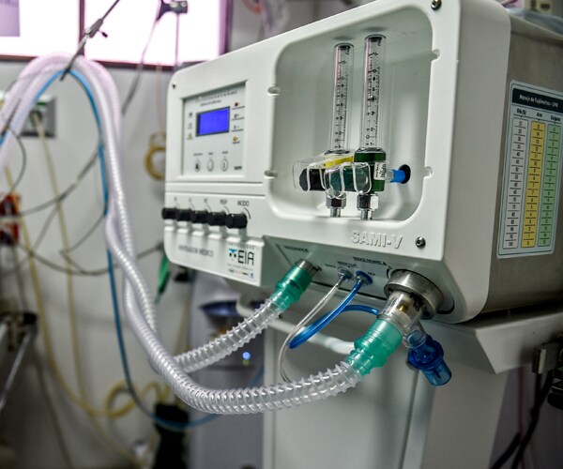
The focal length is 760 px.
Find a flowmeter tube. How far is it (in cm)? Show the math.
Location: (372, 92)
Opposite edges: (370, 148), (374, 35)
Size in the image = √((374 − 370)² + (148 − 35)²) = 113 px
Actual size ≈ 11.2 cm
Distance from the camera = focal length × actual size ÷ size in the image = 760 × 11.2 ÷ 113 = 75.3 cm
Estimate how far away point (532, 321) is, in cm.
76.0
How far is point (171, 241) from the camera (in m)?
0.998
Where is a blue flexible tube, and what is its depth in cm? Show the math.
Location: (332, 316)
Opposite edges: (289, 345), (364, 280)
Size in the image = √((364 − 289)² + (345 − 280)²) = 99 px
Actual size ≈ 9.9 cm
Distance from the camera = focal length × actual size ÷ size in the image = 760 × 9.9 ÷ 99 = 76.0 cm
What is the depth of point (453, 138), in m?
0.643
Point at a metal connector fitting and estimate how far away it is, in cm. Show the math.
Location: (417, 290)
Opposite edges: (391, 275), (441, 304)
Size in the image = √((441 − 391)² + (304 − 275)²) = 58 px
Actual size ≈ 5.2 cm
Distance from the camera = focal length × actual size ÷ size in the image = 760 × 5.2 ÷ 58 = 68.1 cm
